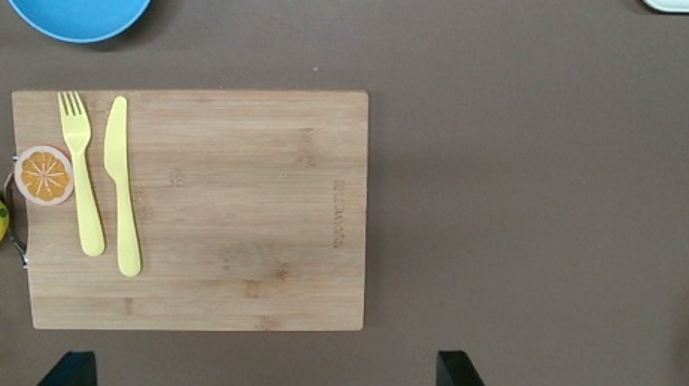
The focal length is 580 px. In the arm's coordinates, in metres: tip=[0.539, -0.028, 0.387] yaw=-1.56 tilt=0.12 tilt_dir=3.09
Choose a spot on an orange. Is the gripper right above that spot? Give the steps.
Orange: at (42, 169)
Going straight down, the gripper lands at: (296, 127)
Gap right in the picture ≈ -0.238 m
Gap up in the picture ≈ -0.033 m
Picture right, in the arm's axes = (cos(yaw), sin(yaw)) = (cos(-1.56), sin(-1.56)) = (0.011, -1.000)
Picture up, in the arm's axes = (-sin(yaw), cos(yaw)) = (1.000, 0.011)
Move = gap right * picture right + gap up * picture up = -0.238 * (0.011, -1.000) + (-0.033) * (1.000, 0.011) = (-0.036, 0.238) m
Target = tip + move = (0.539, -0.028) + (-0.036, 0.238) = (0.503, 0.210) m
Distance to move = sqrt((-0.036)^2 + 0.238^2) = 0.241 m
Lined up (within 0.02 m)? 0.241 >= 0.02, so no
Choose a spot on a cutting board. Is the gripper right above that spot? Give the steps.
Cutting board: at (248, 178)
Going straight down, the gripper lands at: (296, 127)
Gap right in the picture ≈ -0.047 m
Gap up in the picture ≈ -0.047 m
Picture right, in the arm's axes = (cos(yaw), sin(yaw)) = (cos(-1.56), sin(-1.56)) = (0.011, -1.000)
Picture up, in the arm's axes = (-sin(yaw), cos(yaw)) = (1.000, 0.011)
Move = gap right * picture right + gap up * picture up = -0.047 * (0.011, -1.000) + (-0.047) * (1.000, 0.011) = (-0.048, 0.046) m
Target = tip + move = (0.539, -0.028) + (-0.048, 0.046) = (0.491, 0.018) m
Distance to move = sqrt((-0.048)^2 + 0.046^2) = 0.066 m
Lined up (within 0.02 m)? 0.066 >= 0.02, so no
